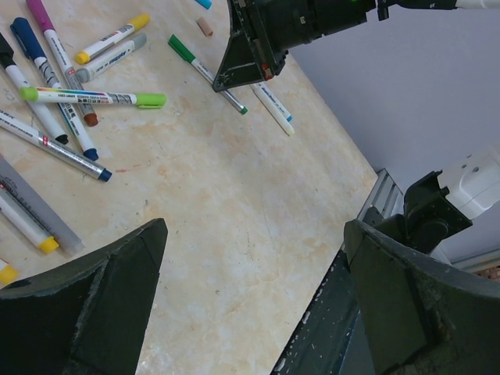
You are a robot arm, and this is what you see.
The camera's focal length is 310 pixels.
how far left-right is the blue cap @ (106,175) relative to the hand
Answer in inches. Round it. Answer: left: 5 inches
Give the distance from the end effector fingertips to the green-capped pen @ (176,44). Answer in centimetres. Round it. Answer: 34 centimetres
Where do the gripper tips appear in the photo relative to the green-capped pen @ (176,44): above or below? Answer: below
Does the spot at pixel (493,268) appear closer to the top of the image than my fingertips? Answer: no
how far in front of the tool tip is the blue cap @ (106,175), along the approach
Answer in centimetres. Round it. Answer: 8 centimetres
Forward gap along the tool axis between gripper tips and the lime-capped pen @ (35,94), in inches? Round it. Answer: 4 inches
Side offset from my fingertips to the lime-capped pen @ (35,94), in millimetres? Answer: left: 162 millimetres
